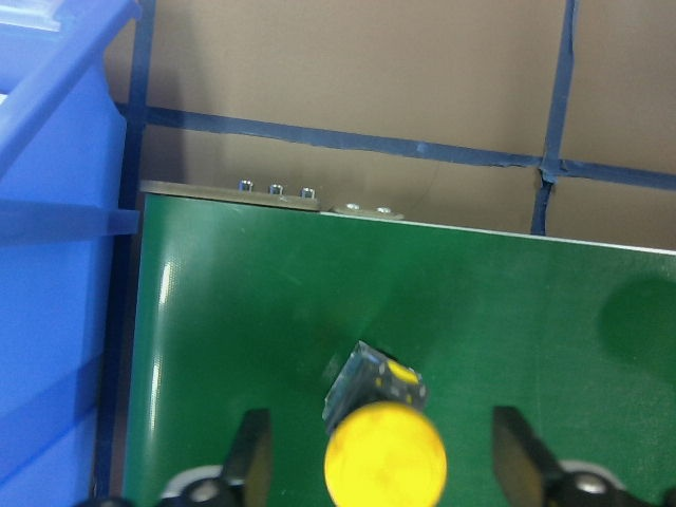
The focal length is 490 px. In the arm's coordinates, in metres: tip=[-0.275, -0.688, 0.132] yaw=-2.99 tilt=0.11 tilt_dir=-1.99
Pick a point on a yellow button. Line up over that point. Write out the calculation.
Yellow button: at (386, 454)
Where the gripper would land: (374, 418)
Error right in the picture ~ 0.003 m
Error up in the picture ~ -0.012 m
Picture right, in the arm's axes = (cos(yaw), sin(yaw)) = (cos(-2.99), sin(-2.99)) = (-0.989, -0.151)
Picture up, in the arm's axes = (-sin(yaw), cos(yaw)) = (0.151, -0.989)
Move = error right * picture right + error up * picture up = 0.003 * (-0.989, -0.151) + (-0.012) * (0.151, -0.989) = (-0.005, 0.011) m
Goal = tip + move = (-0.275, -0.688) + (-0.005, 0.011) = (-0.280, -0.677) m
Distance to move = sqrt((-0.005)**2 + 0.011**2) = 0.012 m
Lined up before moving (within 0.02 m)? 0.012 < 0.02, so yes
